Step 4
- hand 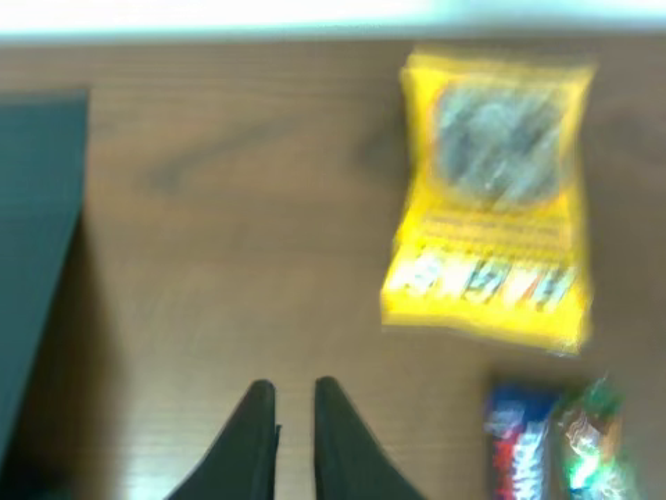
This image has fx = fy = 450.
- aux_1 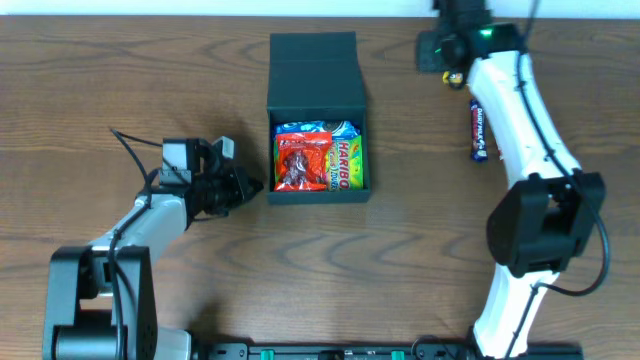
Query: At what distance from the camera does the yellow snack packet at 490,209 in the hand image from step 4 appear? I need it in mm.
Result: 264 millimetres
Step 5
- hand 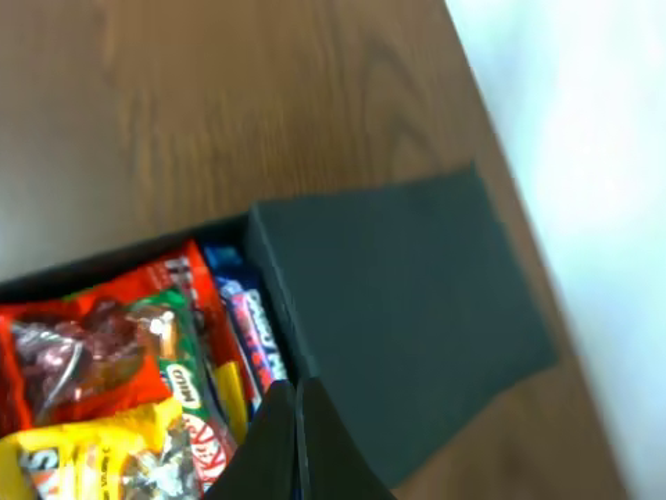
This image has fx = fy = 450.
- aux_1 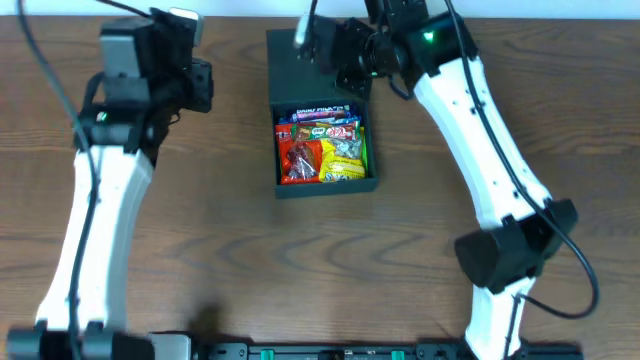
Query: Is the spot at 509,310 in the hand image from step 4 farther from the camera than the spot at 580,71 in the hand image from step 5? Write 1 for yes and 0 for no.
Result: 0
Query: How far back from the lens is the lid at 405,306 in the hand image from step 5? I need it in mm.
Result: 374 millimetres
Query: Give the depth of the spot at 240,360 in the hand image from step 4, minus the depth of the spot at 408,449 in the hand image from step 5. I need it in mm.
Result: -55 millimetres
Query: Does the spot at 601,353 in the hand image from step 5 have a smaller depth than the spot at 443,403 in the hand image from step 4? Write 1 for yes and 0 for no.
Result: 0
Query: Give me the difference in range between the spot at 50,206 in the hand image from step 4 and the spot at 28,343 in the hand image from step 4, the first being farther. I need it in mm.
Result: 55 millimetres
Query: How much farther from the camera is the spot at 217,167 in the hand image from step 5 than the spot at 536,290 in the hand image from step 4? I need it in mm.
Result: 112 millimetres
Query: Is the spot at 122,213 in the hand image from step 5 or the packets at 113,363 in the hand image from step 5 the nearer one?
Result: the packets at 113,363 in the hand image from step 5
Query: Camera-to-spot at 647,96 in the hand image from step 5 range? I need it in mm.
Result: 368 millimetres
